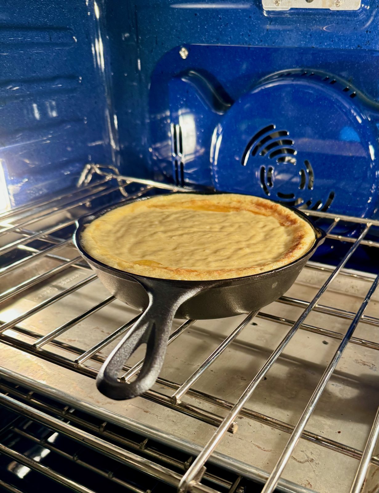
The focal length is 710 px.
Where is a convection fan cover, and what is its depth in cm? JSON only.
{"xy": [300, 144], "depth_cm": 92.8}
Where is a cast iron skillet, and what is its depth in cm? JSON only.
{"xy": [178, 306], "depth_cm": 65.3}
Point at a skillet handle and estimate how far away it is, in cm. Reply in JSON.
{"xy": [141, 335], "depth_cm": 62.4}
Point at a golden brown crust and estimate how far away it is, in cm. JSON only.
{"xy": [197, 219], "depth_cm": 89.1}
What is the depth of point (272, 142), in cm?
95.0
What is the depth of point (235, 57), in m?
0.953
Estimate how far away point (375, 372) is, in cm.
75.5
